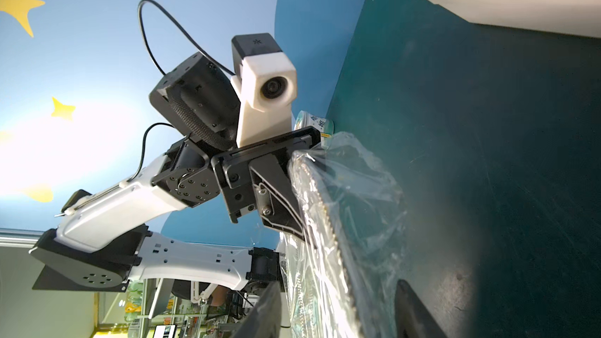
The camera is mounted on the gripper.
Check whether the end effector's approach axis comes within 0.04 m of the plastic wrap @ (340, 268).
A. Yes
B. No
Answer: A
